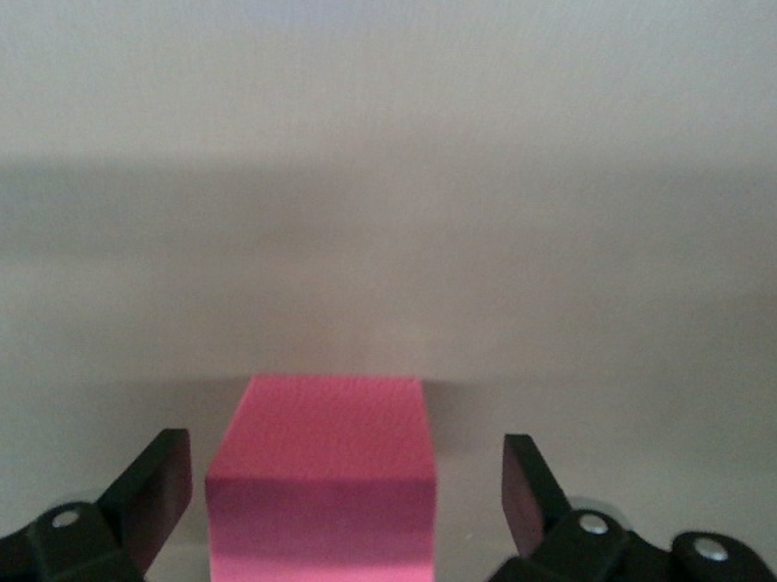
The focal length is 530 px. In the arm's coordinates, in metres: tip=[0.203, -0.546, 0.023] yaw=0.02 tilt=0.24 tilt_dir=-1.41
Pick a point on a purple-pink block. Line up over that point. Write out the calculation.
Purple-pink block: at (322, 466)
Going straight down, the gripper lands at: (347, 459)
Error right in the picture ≈ -0.006 m
Error up in the picture ≈ 0.020 m
Picture right, in the arm's axes = (cos(yaw), sin(yaw)) = (cos(0.02), sin(0.02)) = (1.000, 0.020)
Picture up, in the arm's axes = (-sin(yaw), cos(yaw)) = (-0.020, 1.000)
Move = error right × picture right + error up × picture up = -0.006 × (1.000, 0.020) + 0.020 × (-0.020, 1.000) = (-0.006, 0.020) m
Target = tip + move = (0.203, -0.546) + (-0.006, 0.020) = (0.197, -0.526) m
Length of the move = √((-0.006)² + 0.020²) = 0.021 m
Lined up before the move (within 0.02 m)? 0.021 ≥ 0.02, so no
